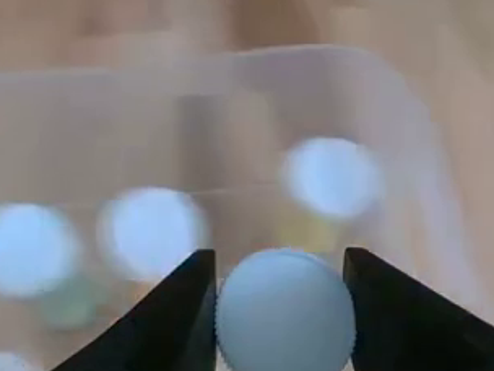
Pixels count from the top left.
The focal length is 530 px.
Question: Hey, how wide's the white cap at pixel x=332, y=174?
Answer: 3.0 cm.

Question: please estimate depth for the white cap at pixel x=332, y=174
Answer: 16.2 cm.

